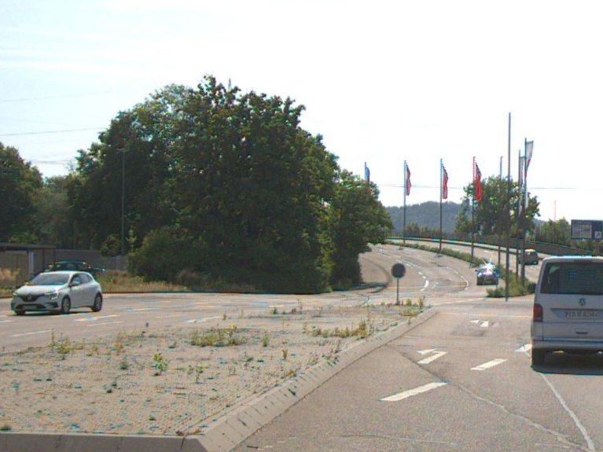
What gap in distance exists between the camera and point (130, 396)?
1388 centimetres

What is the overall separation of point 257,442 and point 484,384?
7299 mm

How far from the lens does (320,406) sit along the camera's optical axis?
49.1 ft

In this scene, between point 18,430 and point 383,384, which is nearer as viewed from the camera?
point 18,430

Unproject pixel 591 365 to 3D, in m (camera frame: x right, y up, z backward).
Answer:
(5.24, -2.40, -22.55)

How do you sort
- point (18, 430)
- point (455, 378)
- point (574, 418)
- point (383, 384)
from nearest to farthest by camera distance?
point (18, 430) < point (574, 418) < point (383, 384) < point (455, 378)

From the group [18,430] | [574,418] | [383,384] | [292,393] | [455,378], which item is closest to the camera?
[18,430]

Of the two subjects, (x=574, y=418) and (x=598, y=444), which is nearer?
(x=598, y=444)

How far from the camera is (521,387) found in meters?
18.0

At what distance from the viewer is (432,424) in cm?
1314

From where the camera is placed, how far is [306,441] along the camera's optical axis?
11.8m

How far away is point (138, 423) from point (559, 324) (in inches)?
476

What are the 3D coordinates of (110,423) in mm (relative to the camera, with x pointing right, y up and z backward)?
(-1648, -1642, -11311)

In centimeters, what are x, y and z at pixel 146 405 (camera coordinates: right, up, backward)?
(-154, -172, -1302)

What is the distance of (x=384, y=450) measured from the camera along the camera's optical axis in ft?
36.7

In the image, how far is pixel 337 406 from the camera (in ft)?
49.3

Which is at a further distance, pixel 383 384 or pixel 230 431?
pixel 383 384

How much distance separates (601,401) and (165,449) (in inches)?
280

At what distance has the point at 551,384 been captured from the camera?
60.3 ft

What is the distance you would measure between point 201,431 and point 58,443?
117 centimetres

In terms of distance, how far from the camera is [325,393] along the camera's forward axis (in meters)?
16.5

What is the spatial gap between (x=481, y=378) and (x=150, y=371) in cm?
513

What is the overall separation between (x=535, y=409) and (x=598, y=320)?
733 centimetres
